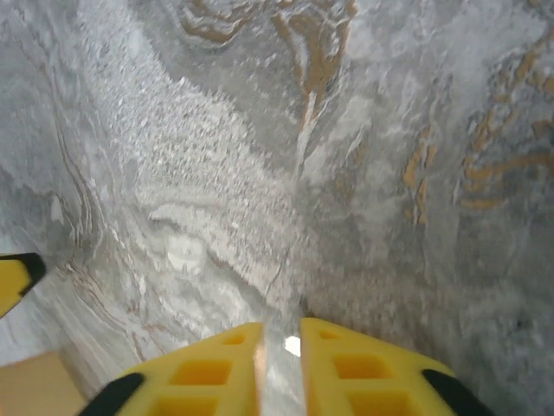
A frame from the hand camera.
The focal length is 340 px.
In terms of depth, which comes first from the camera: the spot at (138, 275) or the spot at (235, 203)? The spot at (235, 203) is closer.
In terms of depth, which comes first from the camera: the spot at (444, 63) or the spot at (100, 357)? The spot at (444, 63) is closer.
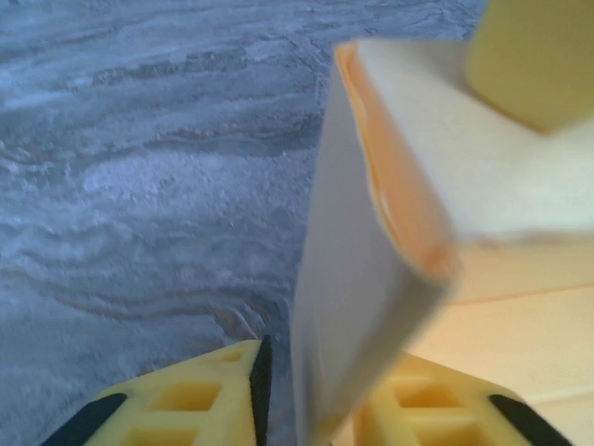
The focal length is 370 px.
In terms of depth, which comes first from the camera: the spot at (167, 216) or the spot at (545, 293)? The spot at (545, 293) is closer.
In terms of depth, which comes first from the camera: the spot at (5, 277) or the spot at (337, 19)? The spot at (5, 277) is closer.
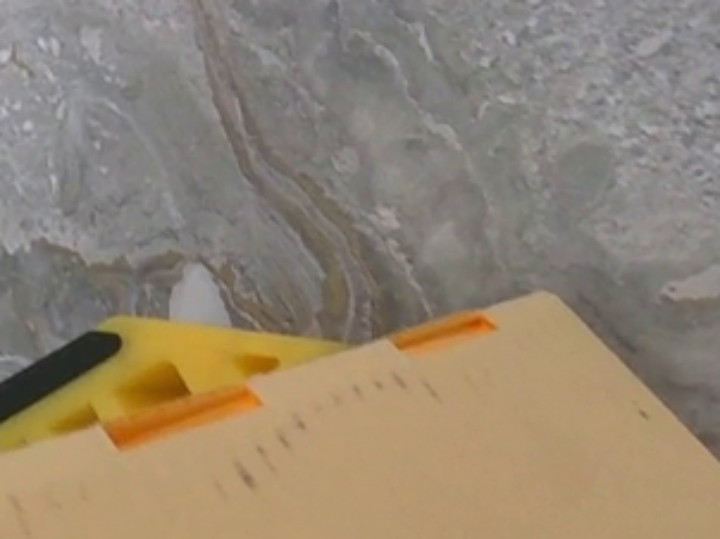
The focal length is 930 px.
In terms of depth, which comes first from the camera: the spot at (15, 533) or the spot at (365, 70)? The spot at (15, 533) is closer.
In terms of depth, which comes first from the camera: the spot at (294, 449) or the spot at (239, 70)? The spot at (294, 449) is closer.
